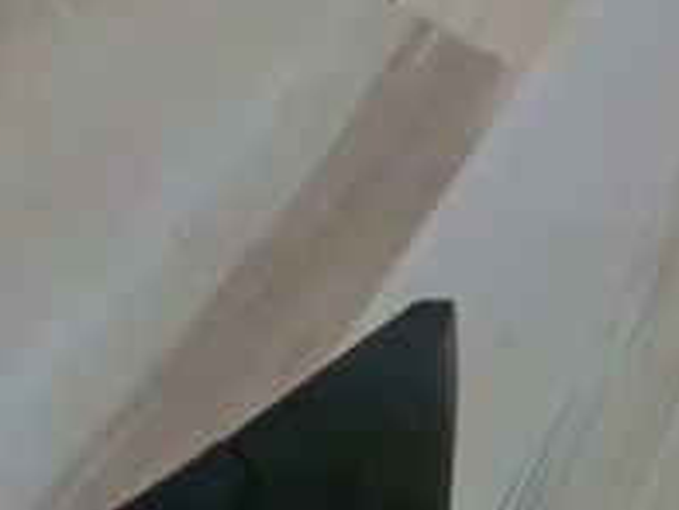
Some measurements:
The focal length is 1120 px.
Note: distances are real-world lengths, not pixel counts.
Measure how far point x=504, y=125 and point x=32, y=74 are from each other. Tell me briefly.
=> Point x=504, y=125 and point x=32, y=74 are 106 millimeters apart.
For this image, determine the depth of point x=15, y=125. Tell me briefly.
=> Along the camera's viewing axis, point x=15, y=125 is 253 millimeters out.
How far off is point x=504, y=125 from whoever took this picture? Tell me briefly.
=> From the lens, point x=504, y=125 is about 260 millimeters away.
